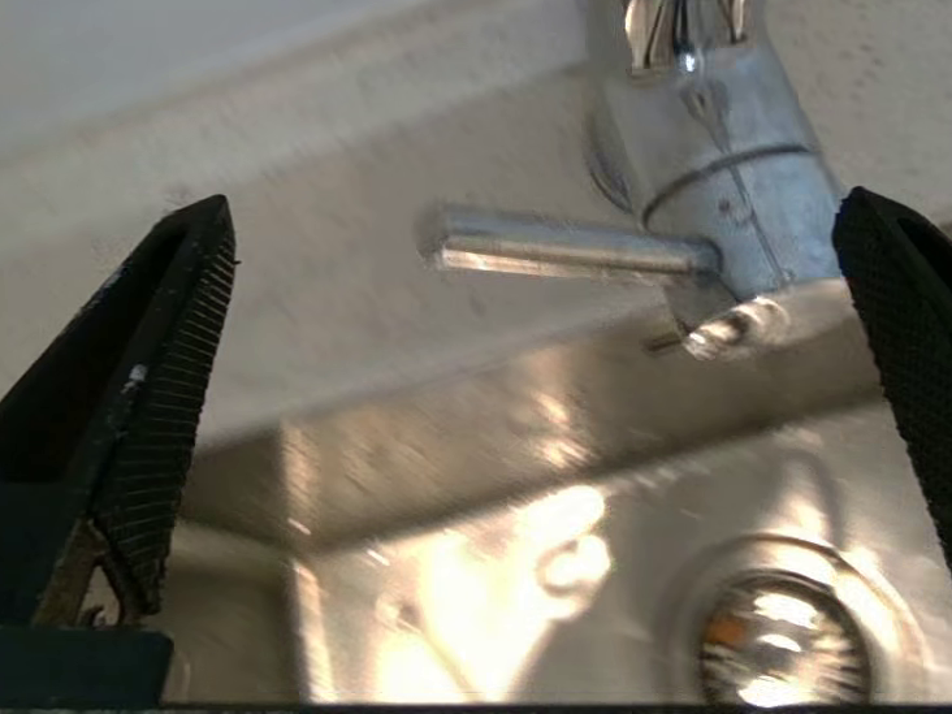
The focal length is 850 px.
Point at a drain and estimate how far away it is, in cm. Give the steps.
Pixel: (780, 653)
Endpoints: (701, 639), (862, 639)
Span in pixels = 862 − 701 = 161 px
True span ≈ 7.5 cm
Depth = focal length × true span / span in pixels = 850 × 7.5 / 161 = 39.6 cm
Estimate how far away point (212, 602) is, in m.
0.41
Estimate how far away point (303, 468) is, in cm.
32.1
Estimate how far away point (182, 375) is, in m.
0.10
